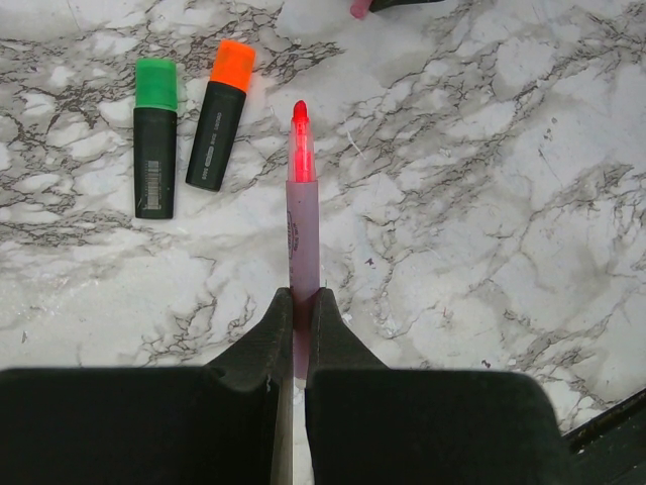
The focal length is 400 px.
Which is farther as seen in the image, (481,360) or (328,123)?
(481,360)

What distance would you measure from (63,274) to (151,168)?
0.299 feet

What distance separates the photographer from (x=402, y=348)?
31.8 centimetres

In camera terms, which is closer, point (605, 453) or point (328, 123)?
point (328, 123)

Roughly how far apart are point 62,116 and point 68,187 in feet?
0.16

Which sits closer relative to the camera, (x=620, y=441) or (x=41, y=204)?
(x=41, y=204)

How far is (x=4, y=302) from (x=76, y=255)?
0.165 feet

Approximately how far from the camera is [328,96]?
12.20 inches

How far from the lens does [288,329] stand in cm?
10.5

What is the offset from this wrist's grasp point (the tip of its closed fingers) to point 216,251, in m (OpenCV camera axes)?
(-0.072, -0.016, 0.135)

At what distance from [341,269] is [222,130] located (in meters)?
0.13

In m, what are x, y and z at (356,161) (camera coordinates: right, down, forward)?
(0.024, -0.068, 0.314)

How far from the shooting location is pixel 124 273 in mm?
268

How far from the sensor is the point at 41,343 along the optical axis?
25.4cm

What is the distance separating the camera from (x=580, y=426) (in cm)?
36.1

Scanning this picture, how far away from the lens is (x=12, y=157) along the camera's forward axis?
253mm

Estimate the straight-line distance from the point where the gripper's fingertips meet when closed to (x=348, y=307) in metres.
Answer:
0.16

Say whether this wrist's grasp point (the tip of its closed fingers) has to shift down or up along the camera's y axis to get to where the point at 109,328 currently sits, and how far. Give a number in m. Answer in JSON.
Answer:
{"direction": "down", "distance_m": 0.036}

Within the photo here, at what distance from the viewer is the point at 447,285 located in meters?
0.33

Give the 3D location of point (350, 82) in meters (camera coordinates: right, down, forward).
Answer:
(0.019, -0.132, 0.315)

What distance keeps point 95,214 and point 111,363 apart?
3.96 inches

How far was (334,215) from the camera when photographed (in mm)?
307

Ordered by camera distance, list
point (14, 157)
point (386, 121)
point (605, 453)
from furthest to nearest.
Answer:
point (605, 453) > point (386, 121) > point (14, 157)

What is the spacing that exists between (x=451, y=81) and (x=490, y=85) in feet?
0.13

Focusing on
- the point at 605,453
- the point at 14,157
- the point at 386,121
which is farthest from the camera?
the point at 605,453

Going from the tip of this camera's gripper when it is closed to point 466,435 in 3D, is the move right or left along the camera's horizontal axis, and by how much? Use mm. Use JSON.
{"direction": "right", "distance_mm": 18}

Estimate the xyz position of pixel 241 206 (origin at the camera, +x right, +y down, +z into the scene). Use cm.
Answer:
(-6.2, -3.0, 29.0)
